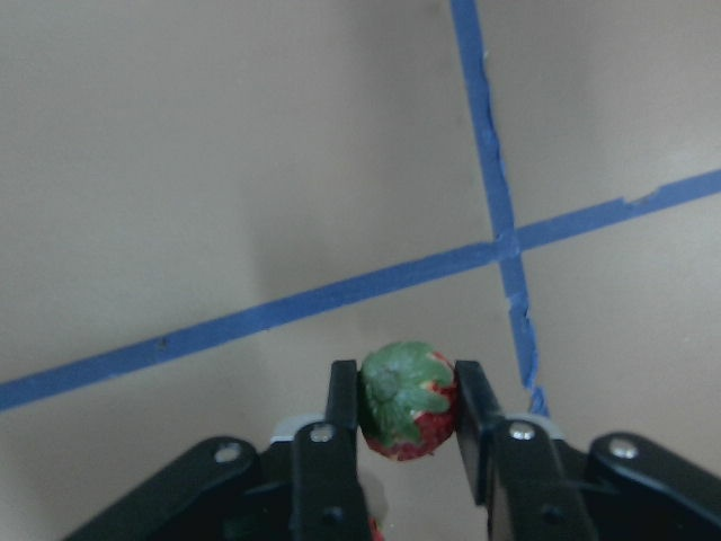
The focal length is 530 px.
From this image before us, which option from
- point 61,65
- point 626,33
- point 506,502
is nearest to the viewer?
point 506,502

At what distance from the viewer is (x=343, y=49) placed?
8.14 inches

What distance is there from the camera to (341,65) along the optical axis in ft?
0.682

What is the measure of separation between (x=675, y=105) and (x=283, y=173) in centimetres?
17.2

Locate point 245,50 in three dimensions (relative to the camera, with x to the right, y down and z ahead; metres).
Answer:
(-0.048, -0.084, 0.202)

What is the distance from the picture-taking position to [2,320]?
20.8 centimetres

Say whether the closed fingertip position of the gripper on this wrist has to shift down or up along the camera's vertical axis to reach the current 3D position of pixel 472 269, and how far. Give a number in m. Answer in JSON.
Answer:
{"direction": "up", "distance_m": 0.038}

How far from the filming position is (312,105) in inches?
8.22

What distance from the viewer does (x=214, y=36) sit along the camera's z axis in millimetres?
200

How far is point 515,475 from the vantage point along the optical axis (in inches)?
3.84

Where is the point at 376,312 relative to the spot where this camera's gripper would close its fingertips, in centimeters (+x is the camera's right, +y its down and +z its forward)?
(-0.8, -2.0, 6.7)

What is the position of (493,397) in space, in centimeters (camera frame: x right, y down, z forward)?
(3.2, 3.3, 13.4)

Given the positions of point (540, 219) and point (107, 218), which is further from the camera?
point (540, 219)

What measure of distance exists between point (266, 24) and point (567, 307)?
6.81 inches

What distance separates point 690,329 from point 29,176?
0.958 feet

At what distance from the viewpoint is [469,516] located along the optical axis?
0.839 feet

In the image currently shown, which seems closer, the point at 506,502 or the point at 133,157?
the point at 506,502

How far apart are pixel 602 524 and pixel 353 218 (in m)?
0.146

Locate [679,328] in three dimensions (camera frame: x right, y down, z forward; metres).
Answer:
(0.146, 0.028, 0.247)

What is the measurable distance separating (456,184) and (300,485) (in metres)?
0.156

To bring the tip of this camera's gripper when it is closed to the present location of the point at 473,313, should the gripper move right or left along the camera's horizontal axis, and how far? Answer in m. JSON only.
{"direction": "right", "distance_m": 0.034}

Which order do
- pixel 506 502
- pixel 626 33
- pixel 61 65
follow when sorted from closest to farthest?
pixel 506 502, pixel 61 65, pixel 626 33

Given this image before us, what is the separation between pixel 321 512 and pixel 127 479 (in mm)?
182

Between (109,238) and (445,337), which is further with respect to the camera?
(445,337)

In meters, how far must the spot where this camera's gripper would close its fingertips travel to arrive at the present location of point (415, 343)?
0.016

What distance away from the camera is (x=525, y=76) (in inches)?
8.57

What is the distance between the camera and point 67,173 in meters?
0.202
